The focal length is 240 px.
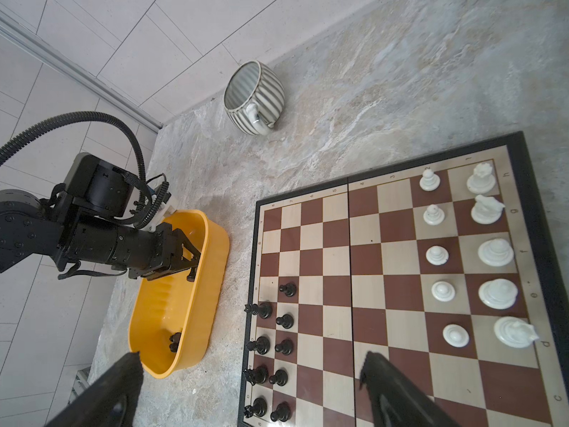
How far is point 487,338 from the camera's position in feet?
0.672

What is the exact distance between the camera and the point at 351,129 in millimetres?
354

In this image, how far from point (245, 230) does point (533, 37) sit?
37.5 centimetres

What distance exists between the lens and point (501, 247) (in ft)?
0.660

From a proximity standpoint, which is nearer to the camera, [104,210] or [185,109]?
[104,210]

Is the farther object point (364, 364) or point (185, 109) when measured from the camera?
point (185, 109)

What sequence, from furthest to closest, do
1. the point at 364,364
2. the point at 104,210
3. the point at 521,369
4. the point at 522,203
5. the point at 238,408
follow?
the point at 238,408
the point at 104,210
the point at 522,203
the point at 521,369
the point at 364,364

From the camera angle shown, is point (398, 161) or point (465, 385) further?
point (398, 161)

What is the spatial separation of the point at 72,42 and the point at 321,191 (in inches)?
27.29

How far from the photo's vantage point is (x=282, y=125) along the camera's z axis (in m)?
0.433

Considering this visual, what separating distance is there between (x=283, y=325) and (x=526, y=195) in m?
0.245

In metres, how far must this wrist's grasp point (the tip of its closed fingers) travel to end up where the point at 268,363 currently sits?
0.229

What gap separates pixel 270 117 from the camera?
1.334ft

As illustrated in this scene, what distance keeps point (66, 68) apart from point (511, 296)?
3.014 ft

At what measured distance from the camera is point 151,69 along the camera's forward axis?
1.935ft

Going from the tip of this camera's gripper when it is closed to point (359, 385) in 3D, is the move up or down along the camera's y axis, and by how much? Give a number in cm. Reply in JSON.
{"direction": "down", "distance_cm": 9.8}

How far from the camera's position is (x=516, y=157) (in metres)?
0.238

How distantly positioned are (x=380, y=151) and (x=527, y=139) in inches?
4.69

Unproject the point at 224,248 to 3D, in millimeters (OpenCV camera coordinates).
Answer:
(-101, 55, 384)

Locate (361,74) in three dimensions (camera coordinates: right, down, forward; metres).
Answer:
(0.105, -0.184, 0.377)

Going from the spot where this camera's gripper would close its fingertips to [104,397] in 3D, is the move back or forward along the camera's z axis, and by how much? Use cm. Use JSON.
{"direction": "back", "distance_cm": 2.9}

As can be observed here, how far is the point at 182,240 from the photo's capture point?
0.365m

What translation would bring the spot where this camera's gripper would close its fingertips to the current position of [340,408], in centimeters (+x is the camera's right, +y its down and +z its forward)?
(6.8, 12.2, 14.5)

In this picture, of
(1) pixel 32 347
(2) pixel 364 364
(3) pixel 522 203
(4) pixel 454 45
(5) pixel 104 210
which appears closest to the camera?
(2) pixel 364 364

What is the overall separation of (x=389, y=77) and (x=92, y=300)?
32.98 inches

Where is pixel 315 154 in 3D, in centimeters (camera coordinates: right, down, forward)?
(4.3, -7.9, 37.2)

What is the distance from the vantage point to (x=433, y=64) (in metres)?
0.324
